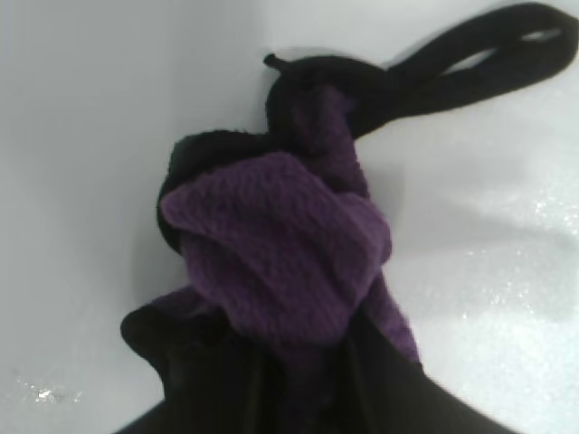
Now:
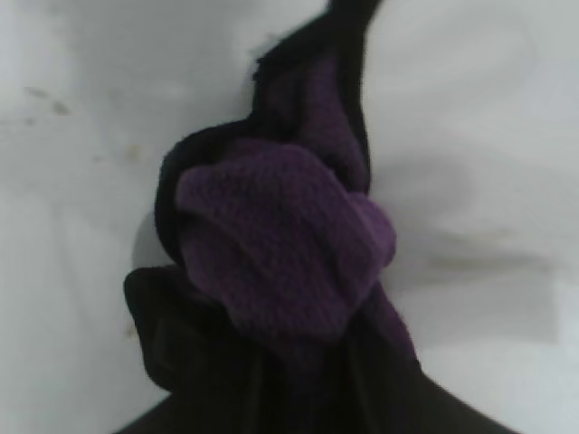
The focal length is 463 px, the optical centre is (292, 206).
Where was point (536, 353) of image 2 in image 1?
out of view
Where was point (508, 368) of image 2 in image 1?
out of view
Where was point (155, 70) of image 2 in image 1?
out of view
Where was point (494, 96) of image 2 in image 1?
out of view
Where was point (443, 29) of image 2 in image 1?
out of view
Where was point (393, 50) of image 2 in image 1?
out of view
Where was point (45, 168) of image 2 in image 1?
out of view
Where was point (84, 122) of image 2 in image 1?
out of view
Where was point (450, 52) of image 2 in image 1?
out of view
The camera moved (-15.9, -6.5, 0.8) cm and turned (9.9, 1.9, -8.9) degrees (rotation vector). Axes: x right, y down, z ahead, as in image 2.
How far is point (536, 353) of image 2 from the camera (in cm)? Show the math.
Same point in image 1: out of view, so can't triangulate
Estimated depth ~ 13.1 cm
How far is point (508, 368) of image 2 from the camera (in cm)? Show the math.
Same point in image 1: out of view, so can't triangulate
Estimated depth ~ 13.2 cm
